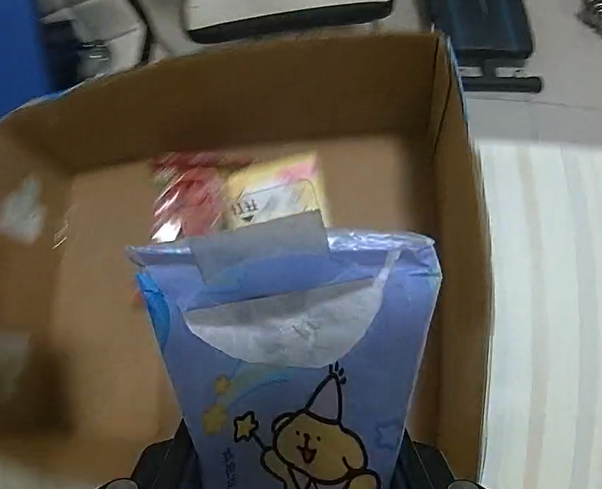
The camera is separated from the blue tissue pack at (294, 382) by 3.3 in.
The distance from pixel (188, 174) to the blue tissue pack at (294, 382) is 11.1 in.
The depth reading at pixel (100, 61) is 31.9 in.
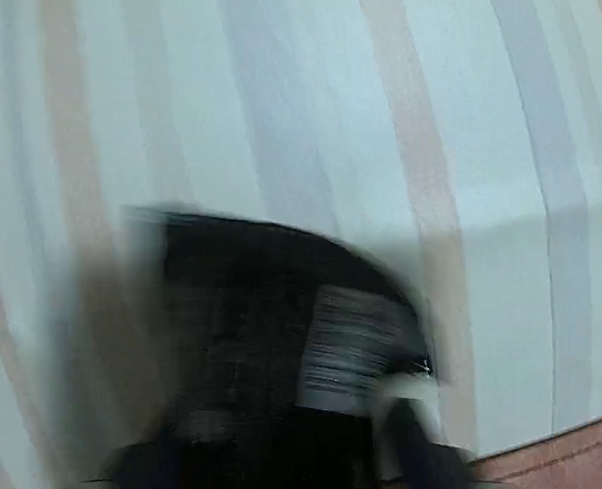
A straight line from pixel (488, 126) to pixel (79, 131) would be 4.5 in long.
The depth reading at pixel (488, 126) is 4.3 in.
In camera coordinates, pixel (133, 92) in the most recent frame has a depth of 4.4 in.
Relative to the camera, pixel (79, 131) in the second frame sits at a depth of 4.5 in.
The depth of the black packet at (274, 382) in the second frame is 4.0 in.
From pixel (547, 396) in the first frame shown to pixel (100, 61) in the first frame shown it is 37.7 in.
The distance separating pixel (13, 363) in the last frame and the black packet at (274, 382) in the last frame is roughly 3.6 in.
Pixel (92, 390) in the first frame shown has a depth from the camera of 12.5 in.
